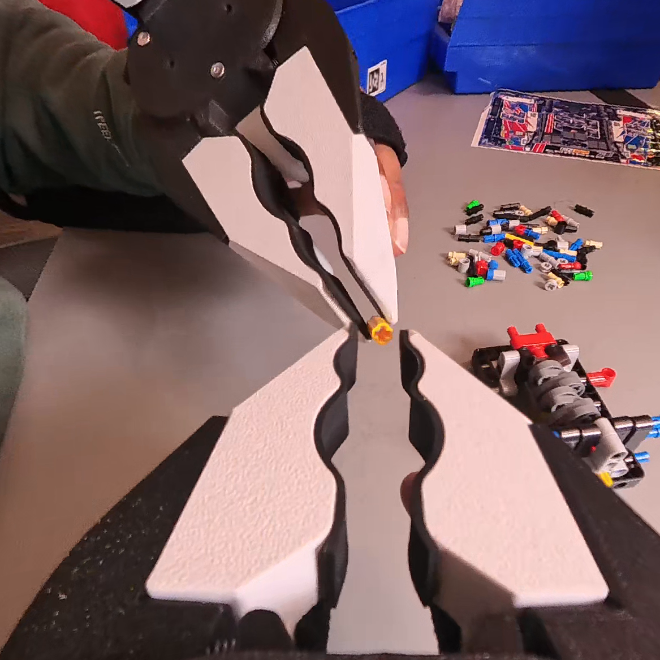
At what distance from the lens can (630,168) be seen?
0.418 m

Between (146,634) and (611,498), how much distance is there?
0.239 ft

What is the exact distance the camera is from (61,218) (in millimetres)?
388

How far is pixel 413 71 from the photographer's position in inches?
23.15

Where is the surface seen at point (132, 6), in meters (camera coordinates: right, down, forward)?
(-0.073, -0.123, 0.202)

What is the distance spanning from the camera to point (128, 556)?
0.225 ft

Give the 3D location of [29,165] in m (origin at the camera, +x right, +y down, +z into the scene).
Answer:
(-0.207, -0.111, 0.366)

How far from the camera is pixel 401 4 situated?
502 mm

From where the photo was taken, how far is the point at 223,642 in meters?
0.058

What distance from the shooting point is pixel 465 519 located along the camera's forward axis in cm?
6.8

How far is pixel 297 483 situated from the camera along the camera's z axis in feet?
0.259

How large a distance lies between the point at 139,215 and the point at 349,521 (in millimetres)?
289

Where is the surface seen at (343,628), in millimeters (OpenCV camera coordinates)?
(6, 113, 160)

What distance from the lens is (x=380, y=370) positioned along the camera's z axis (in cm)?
25.4
